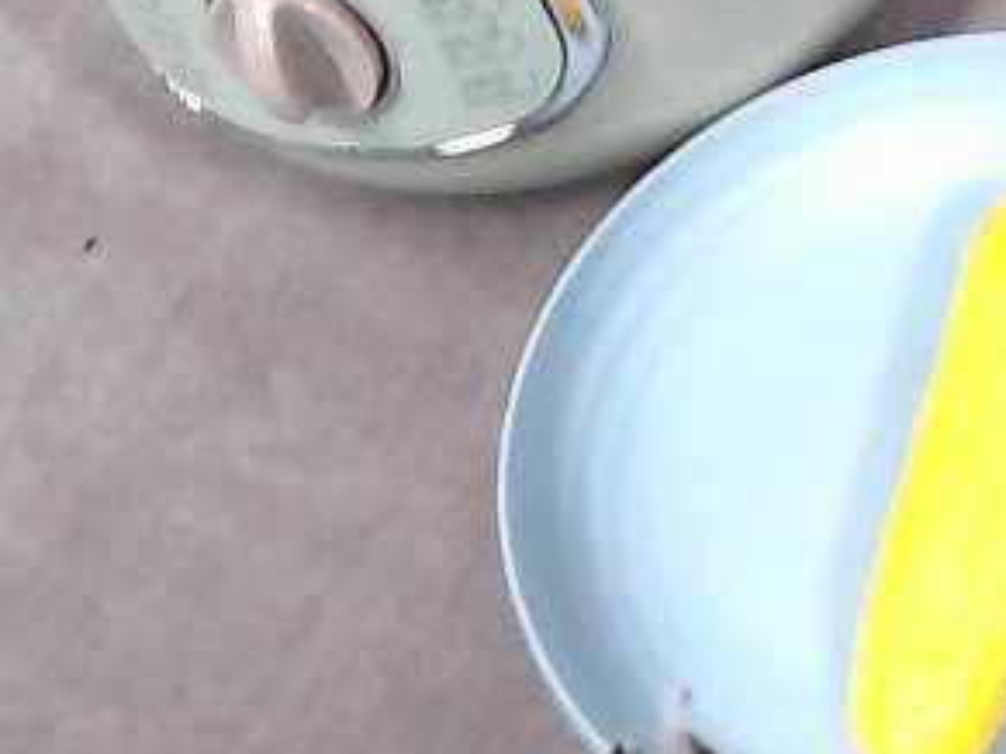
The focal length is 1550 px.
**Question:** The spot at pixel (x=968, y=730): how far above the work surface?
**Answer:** approx. 2.6 centimeters

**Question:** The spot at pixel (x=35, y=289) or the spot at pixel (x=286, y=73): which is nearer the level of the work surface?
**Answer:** the spot at pixel (x=35, y=289)

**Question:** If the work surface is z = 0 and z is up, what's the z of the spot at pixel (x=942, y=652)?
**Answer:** approx. 3.5 centimeters

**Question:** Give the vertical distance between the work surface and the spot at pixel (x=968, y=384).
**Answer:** approx. 3.9 centimeters

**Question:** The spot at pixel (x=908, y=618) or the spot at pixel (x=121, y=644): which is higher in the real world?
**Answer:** the spot at pixel (x=908, y=618)

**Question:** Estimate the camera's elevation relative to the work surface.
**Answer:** approx. 31.2 centimeters

